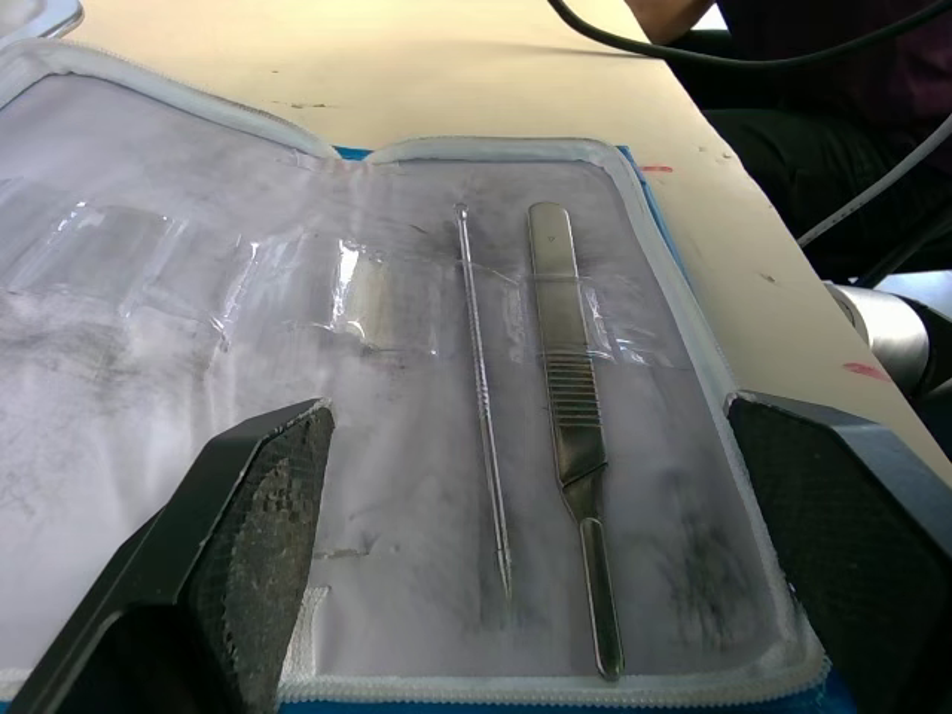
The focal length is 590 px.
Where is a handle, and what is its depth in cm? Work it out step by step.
Location: (610, 655)
Edge pixels: (591, 519), (612, 679)
Size in the image = √((612 - 591)² + (679 - 519)²) = 161 px
Real size ≈ 2.3 cm
Depth = focal length · real size / size in the image = 590 · 2.3 / 161 = 8.4 cm
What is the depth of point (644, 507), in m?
0.10
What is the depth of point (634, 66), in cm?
27.2
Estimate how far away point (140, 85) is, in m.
0.19
